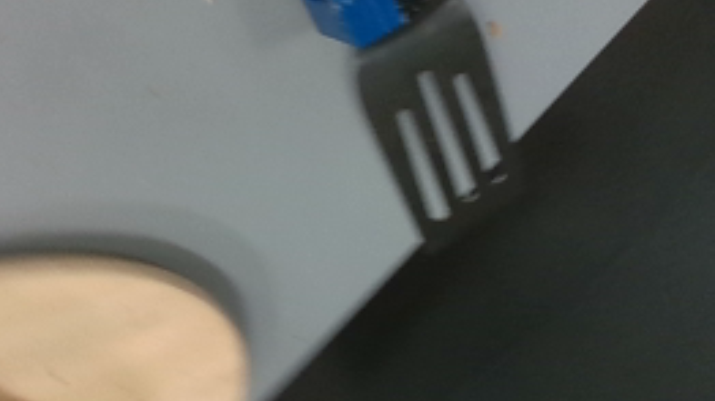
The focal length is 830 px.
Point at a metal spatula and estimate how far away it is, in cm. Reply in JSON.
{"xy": [427, 80], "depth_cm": 24.9}
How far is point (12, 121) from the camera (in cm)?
20.4
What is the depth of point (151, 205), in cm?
23.1
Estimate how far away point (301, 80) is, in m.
0.232
